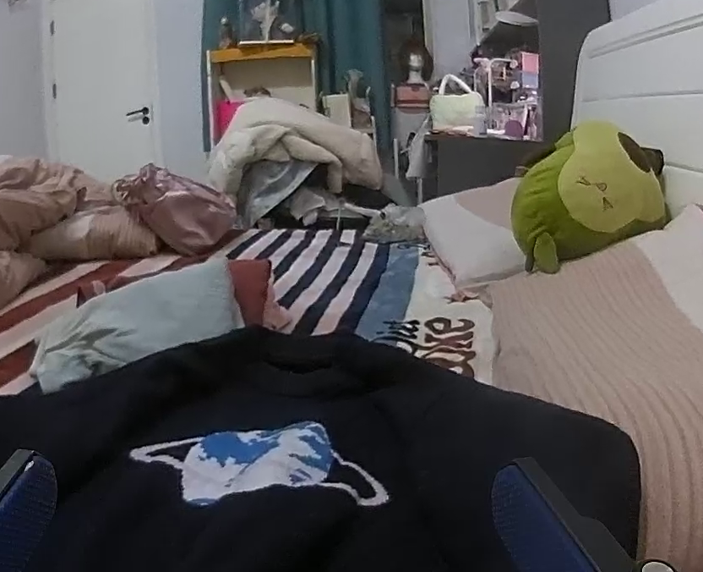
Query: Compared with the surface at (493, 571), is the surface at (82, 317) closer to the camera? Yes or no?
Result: no
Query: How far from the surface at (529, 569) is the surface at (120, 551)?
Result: My estimate is 30.7 centimetres.
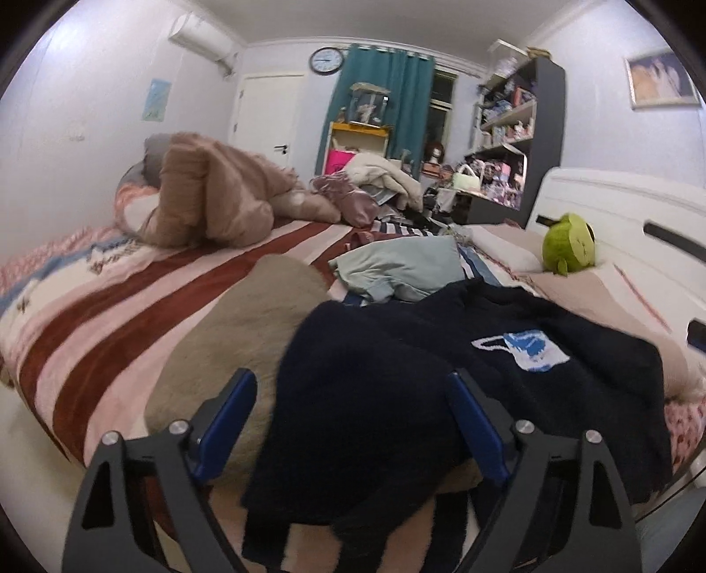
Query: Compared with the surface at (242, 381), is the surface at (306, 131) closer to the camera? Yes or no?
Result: no
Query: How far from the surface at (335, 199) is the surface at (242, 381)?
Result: My estimate is 105.4 centimetres.
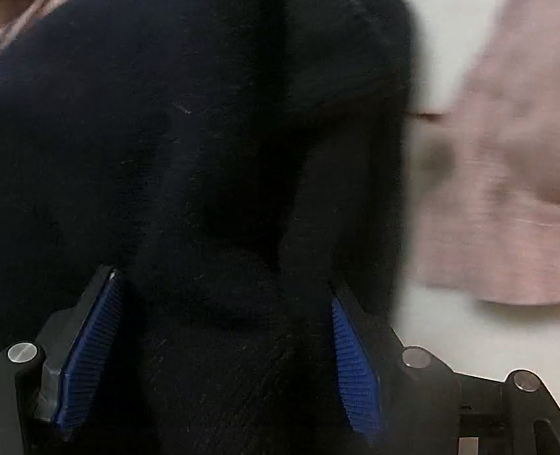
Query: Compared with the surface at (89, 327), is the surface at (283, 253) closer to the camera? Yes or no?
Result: no
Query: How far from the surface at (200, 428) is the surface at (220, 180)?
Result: My estimate is 6.7 centimetres.
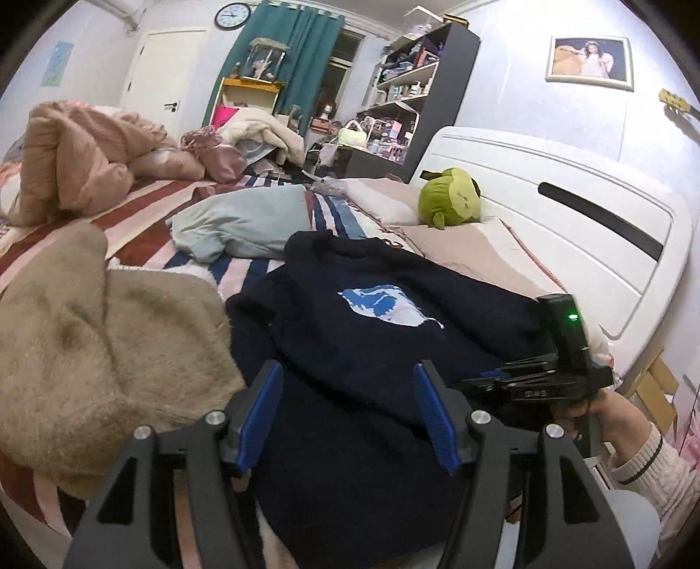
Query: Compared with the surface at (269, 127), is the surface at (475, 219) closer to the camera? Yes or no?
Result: yes
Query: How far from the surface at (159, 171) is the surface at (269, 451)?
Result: My estimate is 99.7 centimetres.
